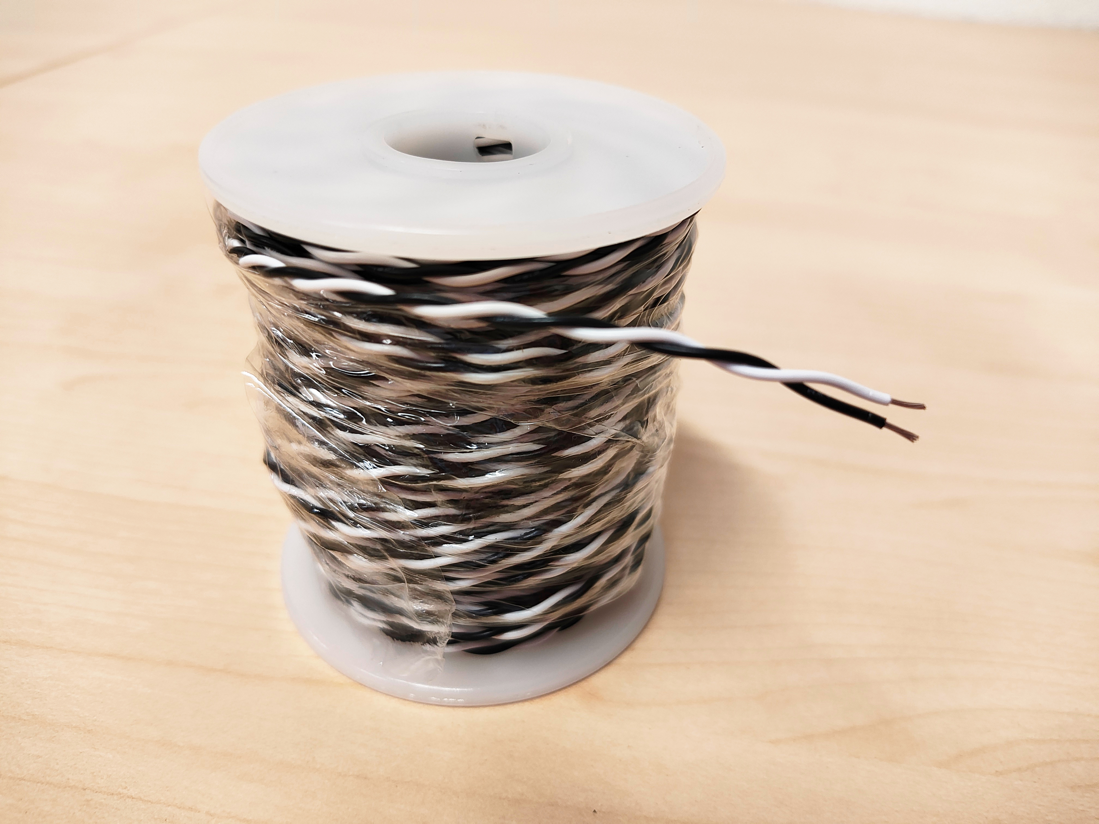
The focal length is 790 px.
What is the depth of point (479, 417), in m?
0.096
